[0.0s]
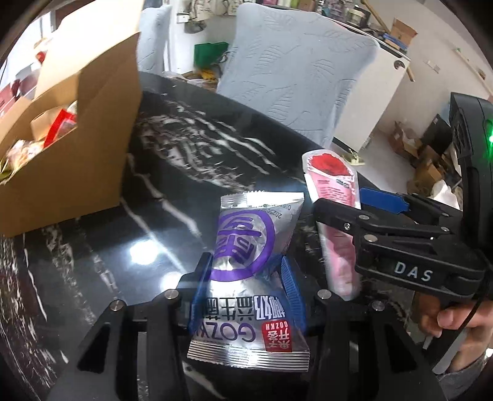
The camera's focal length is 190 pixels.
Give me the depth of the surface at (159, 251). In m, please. Roughly 0.131 m.
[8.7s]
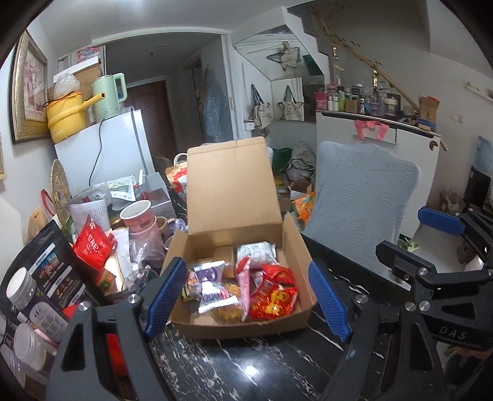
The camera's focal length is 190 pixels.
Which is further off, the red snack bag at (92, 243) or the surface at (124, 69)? The surface at (124, 69).
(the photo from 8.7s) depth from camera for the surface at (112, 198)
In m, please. Roughly 0.474 m.
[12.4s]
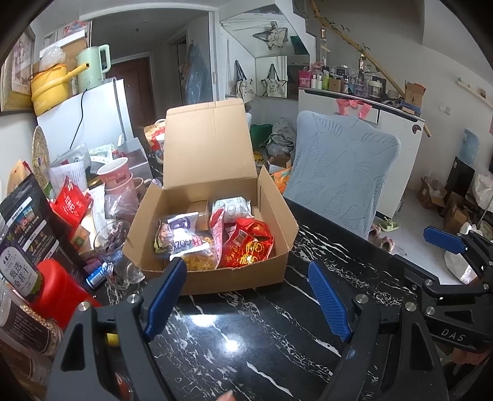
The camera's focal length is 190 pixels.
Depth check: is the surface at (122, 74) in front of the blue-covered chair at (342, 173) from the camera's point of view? No.
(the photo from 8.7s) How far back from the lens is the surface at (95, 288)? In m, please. Roughly 0.278 m.
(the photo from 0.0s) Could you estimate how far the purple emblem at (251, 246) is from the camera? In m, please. Roughly 0.096 m.
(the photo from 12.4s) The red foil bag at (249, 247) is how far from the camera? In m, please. Roughly 0.339 m.
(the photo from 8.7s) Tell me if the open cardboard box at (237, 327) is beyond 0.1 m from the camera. Yes.
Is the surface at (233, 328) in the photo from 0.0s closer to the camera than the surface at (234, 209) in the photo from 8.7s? Yes.
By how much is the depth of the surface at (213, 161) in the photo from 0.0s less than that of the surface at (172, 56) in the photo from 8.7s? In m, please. 1.717 m.
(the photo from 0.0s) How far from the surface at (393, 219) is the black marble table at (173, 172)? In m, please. Roughly 0.182 m.
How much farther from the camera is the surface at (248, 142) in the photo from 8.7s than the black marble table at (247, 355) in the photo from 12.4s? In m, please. 0.294 m.
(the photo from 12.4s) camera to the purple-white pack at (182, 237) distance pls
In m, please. Roughly 0.289 m.
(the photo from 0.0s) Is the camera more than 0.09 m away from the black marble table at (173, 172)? Yes.
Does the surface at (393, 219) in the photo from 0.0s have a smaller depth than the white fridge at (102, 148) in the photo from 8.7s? Yes.
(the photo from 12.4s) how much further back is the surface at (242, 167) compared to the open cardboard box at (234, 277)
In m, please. Roughly 0.174 m.
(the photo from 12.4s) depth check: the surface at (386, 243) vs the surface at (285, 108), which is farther The surface at (285, 108).
